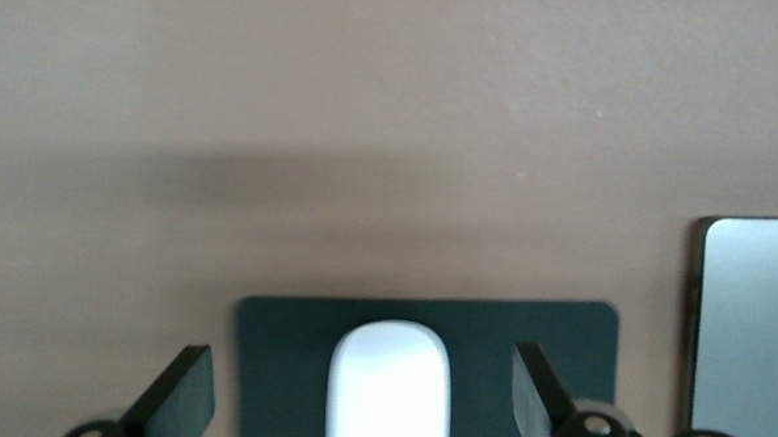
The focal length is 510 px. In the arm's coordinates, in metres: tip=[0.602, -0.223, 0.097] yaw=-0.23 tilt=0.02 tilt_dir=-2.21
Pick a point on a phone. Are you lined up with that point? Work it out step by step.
Phone: pixel (751, 364)
Going straight down, the gripper lands at: (380, 253)
Offset right in the picture: about 0.201 m
Offset up in the picture: about -0.064 m
Picture right, in the arm's axes = (cos(yaw), sin(yaw)) = (cos(-0.23), sin(-0.23)) = (0.974, -0.228)
Picture up, in the arm's axes = (-sin(yaw), cos(yaw)) = (0.228, 0.974)
Move = offset right * picture right + offset up * picture up = 0.201 * (0.974, -0.228) + (-0.064) * (0.228, 0.974) = (0.181, -0.108) m
Target = tip + move = (0.602, -0.223) + (0.181, -0.108) = (0.783, -0.331) m
Length of the move = sqrt(0.181^2 + (-0.108)^2) = 0.211 m
Lined up (within 0.02 m)? 0.211 >= 0.02, so no
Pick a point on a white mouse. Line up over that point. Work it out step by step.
White mouse: pixel (389, 394)
Going straight down, the gripper lands at: (380, 253)
Offset right in the picture: about 0.003 m
Offset up in the picture: about -0.075 m
Picture right, in the arm's axes = (cos(yaw), sin(yaw)) = (cos(-0.23), sin(-0.23)) = (0.974, -0.228)
Picture up, in the arm's axes = (-sin(yaw), cos(yaw)) = (0.228, 0.974)
Move = offset right * picture right + offset up * picture up = 0.003 * (0.974, -0.228) + (-0.075) * (0.228, 0.974) = (-0.014, -0.074) m
Target = tip + move = (0.602, -0.223) + (-0.014, -0.074) = (0.588, -0.297) m
Length of the move = sqrt((-0.014)^2 + (-0.074)^2) = 0.075 m
Already lined up (within 0.02 m)? 0.075 >= 0.02, so no
